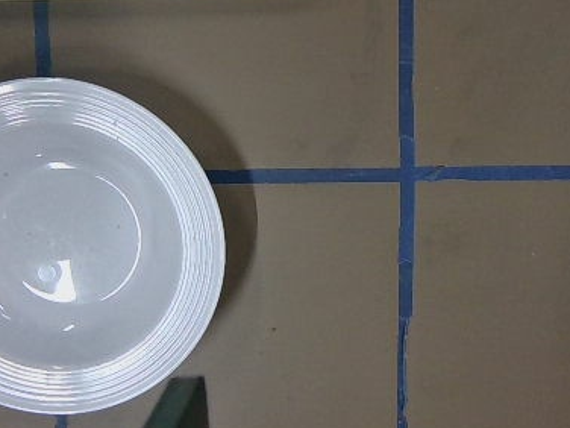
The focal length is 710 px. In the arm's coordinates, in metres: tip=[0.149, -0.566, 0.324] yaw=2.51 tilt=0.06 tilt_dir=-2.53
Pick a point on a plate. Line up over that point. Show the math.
Plate: at (53, 231)
Going straight down, the gripper lands at: (375, 193)
Gap right in the image ≈ -0.220 m
Gap up in the image ≈ -0.020 m
Image right, in the arm's axes = (cos(yaw), sin(yaw)) = (cos(2.51), sin(2.51)) = (-0.807, 0.590)
Image up, in the arm's axes = (-sin(yaw), cos(yaw)) = (-0.590, -0.807)
Move = gap right × image right + gap up × image up = -0.220 × (-0.807, 0.590) + (-0.020) × (-0.590, -0.807) = (0.189, -0.114) m
Goal = tip + move = (0.149, -0.566) + (0.189, -0.114) = (0.338, -0.680) m
Length of the move = √(0.189² + (-0.114)²) = 0.221 m
Already lined up (within 0.02 m)? 0.221 ≥ 0.02, so no
